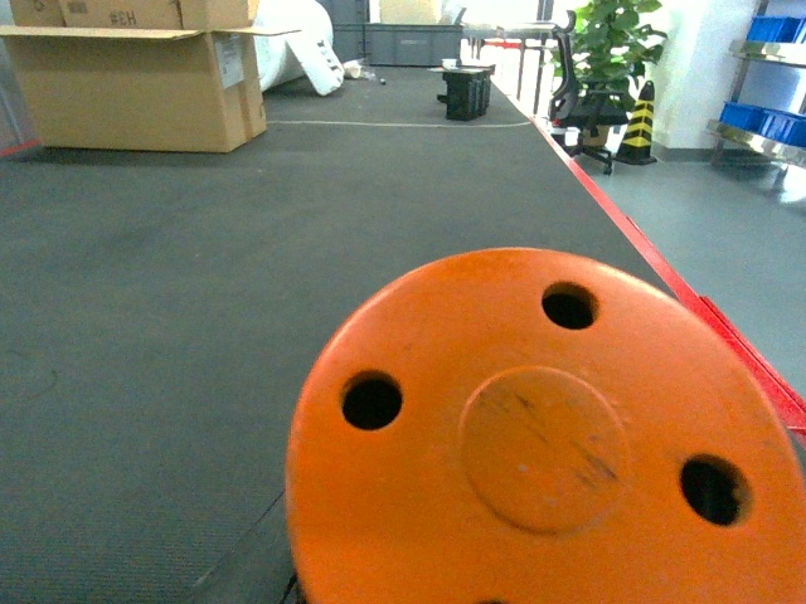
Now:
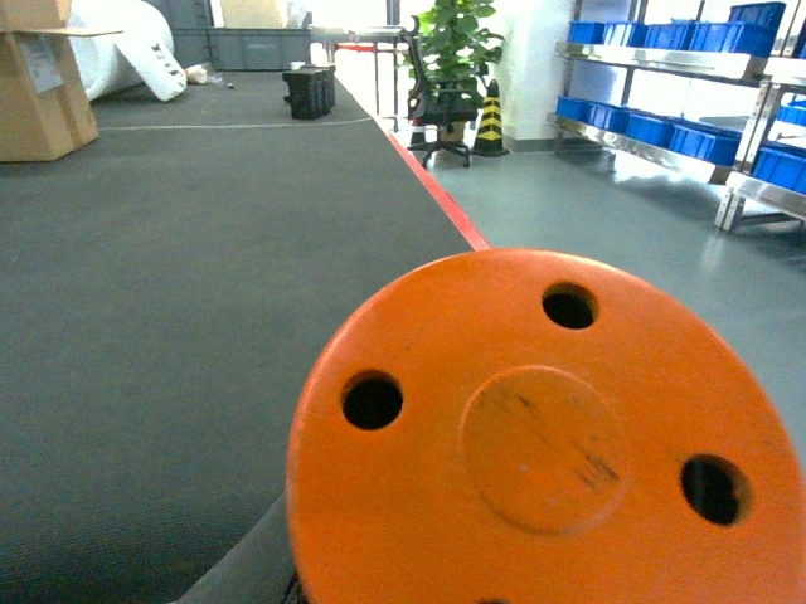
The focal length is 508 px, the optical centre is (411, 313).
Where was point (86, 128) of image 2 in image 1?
[257, 122]
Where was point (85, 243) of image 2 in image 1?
[256, 241]
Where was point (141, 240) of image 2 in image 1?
[308, 243]
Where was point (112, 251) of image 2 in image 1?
[281, 252]
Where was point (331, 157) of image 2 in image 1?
[491, 165]
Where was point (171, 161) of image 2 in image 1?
[332, 159]
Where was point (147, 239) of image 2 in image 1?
[314, 242]
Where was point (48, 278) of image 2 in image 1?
[225, 277]
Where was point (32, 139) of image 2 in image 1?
[214, 131]
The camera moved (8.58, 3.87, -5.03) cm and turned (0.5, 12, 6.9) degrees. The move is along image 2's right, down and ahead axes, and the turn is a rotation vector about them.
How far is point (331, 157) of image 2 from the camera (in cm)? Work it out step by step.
Match in image 1: (491, 165)
Lens distortion: small
Without the rotation = (491, 165) rotated by (-0.5, -12, -6.9) degrees = (366, 169)
Parallax in x = 366 − 331 = 35 px
Pixels from centre = 366 − 411 = -45 px
Depth = (focal length × move right − pixels from centre × move ahead) / parallax = (508 × 8.58 − (-45) × (-5.03)) / 35 = (4358.64 − 226.35) / 35 = 4132.29 / 35 = 118.1 cm
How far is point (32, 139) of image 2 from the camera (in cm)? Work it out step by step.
Match in image 1: (214, 131)
Lens distortion: small
Without the rotation = (214, 131) rotated by (-0.5, -12, -6.9) degrees = (56, 149)
Parallax in x = 56 − 32 = 24 px
Pixels from centre = 56 − 411 = -355 px
Depth = (focal length × move right − pixels from centre × move ahead) / parallax = (508 × 8.58 − (-355) × (-5.03)) / 24 = (4358.64 − 1785.65) / 24 = 2572.99 / 24 = 107.2 cm
